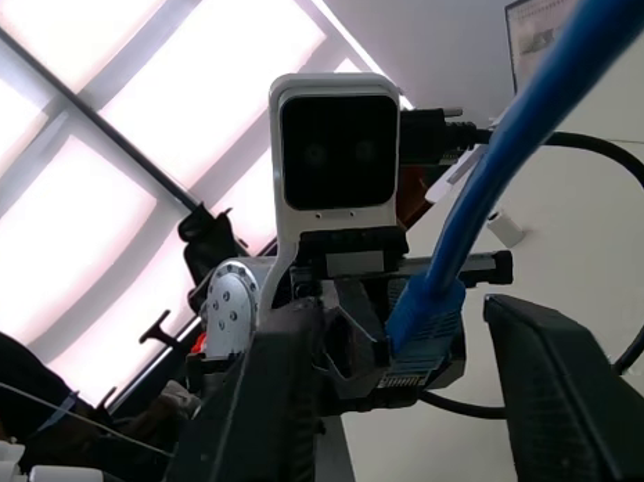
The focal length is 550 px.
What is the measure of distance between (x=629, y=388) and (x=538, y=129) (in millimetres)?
34

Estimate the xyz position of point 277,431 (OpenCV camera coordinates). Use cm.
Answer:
(-0.5, 2.2, 6.1)

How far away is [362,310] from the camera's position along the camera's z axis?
136mm

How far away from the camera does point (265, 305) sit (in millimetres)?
225

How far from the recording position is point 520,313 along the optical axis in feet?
0.271

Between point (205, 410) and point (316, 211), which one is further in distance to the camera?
point (316, 211)

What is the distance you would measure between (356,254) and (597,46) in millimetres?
140

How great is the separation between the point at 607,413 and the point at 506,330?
0.026 m

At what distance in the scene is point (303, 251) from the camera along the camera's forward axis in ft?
0.628

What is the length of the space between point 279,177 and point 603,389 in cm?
14.4

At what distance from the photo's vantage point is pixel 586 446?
0.060m

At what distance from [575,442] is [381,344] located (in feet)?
0.176

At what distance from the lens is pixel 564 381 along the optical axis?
65 millimetres

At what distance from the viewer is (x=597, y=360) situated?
0.070 metres

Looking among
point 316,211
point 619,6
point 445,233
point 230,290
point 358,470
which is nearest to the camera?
point 619,6

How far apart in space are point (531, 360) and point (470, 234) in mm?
21

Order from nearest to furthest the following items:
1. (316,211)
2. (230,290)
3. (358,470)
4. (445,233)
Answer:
(445,233), (316,211), (230,290), (358,470)

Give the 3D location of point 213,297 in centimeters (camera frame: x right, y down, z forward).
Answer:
(-6.2, 3.2, 31.6)

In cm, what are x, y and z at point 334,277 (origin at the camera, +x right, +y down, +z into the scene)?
(0.4, 1.2, 17.8)

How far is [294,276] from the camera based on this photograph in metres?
0.191

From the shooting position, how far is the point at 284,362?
0.235 ft

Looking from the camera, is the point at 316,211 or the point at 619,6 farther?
the point at 316,211

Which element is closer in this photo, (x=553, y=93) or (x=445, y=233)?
(x=553, y=93)
